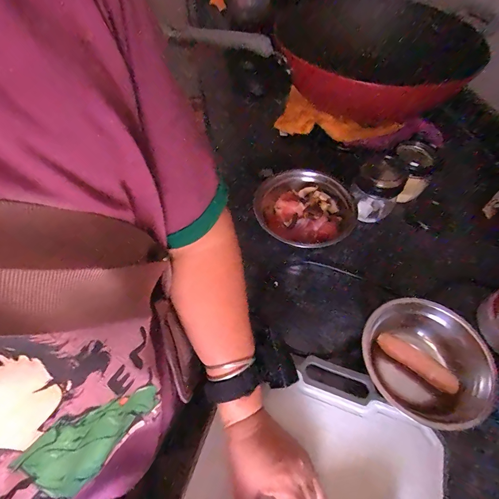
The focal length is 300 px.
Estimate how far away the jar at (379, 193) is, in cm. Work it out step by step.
Opposite edges: (393, 157), (359, 221)
Physical size ≈ 12.3 cm
Size in pixels = √((393 - 359)² + (221 - 157)²) = 72 px
Depth = focal length × physical size / size in pixels = 300 × 12.3 / 72 = 51.2 cm
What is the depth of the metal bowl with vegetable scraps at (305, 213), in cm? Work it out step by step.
Opposite edges: (253, 208), (357, 208)
Physical size ≈ 17.5 cm
Size in pixels = 357 - 253 = 104 px
Depth = focal length × physical size / size in pixels = 300 × 17.5 / 104 = 50.5 cm
